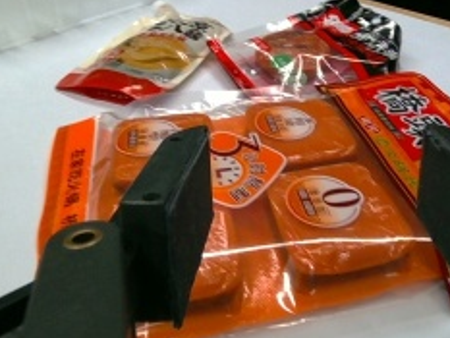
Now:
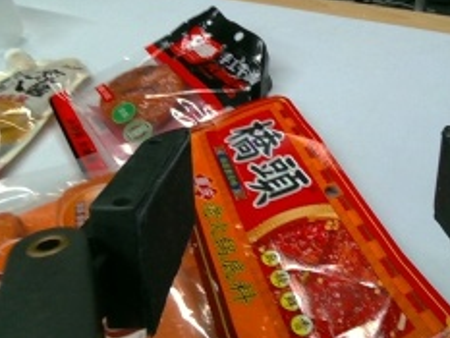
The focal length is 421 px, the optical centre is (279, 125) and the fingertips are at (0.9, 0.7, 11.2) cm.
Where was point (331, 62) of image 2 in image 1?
[447, 58]
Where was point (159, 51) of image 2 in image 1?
[301, 21]
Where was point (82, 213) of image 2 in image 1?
[272, 122]
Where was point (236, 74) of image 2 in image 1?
[375, 49]
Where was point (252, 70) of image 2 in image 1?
[390, 48]
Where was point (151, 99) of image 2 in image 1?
[303, 56]
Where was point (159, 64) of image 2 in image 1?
[303, 31]
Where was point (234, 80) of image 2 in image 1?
[375, 54]
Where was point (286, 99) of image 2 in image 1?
[422, 75]
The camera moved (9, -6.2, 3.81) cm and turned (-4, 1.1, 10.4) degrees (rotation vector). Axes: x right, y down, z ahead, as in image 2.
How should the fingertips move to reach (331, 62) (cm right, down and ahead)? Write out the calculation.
In image 1: (447, 58)
Lens distortion: small
Corrected for the turn = (447, 58) rotated by (4, -1.1, -10.4) degrees = (423, -1)
Parallax in x = 423 - 331 = 92 px
Pixels from centre = 423 - 279 = 144 px
Depth = (focal length · move right - pixels from centre · move ahead) / parallax = (421 · 9 - 144 · 3.81) / 92 = (3789 - 548.64) / 92 = 3240.36 / 92 = 35.2 cm
Right of the camera = (x - centre x) · depth / focal length = (331 - 279) · 35.2 / 421 = 4.3 cm
Down from the camera = (y - centre y) · depth / focal length = (62 - 125) · 35.2 / 421 = -5.3 cm
From the fingertips = (right, down, depth) - fingertips = (4.3, -5.3, 35.2) - (0.9, 0.7, 11.2) = (3.4, -6.0, 24.0) cm
Between the fingers? no
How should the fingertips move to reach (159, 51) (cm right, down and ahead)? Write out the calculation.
In image 1: (301, 21)
Lens distortion: small
Corrected for the turn = (301, 21) rotated by (4, -1.1, -10.4) degrees = (271, -12)
Parallax in x = 271 - 159 = 112 px
Pixels from centre = 271 - 279 = -8 px
Depth = (focal length · move right - pixels from centre · move ahead) / parallax = (421 · 9 - (-8) · 3.81) / 112 = (3789 - (-30.48)) / 112 = 3819.48 / 112 = 34.1 cm
Right of the camera = (x - centre x) · depth / focal length = (159 - 279) · 34.1 / 421 = -9.7 cm
Down from the camera = (y - centre y) · depth / focal length = (51 - 125) · 34.1 / 421 = -6.0 cm
From the fingertips = (right, down, depth) - fingertips = (-9.7, -6.0, 34.1) - (0.9, 0.7, 11.2) = (-10.6, -6.7, 22.9) cm
Between the fingers? no
